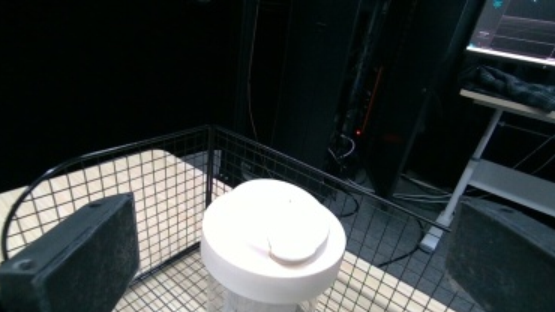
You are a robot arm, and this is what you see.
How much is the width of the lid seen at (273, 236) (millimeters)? 79 mm
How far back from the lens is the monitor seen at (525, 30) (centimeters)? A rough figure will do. 135 cm
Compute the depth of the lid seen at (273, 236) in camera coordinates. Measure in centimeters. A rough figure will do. 17 cm
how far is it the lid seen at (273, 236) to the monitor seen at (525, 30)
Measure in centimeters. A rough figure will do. 174 cm
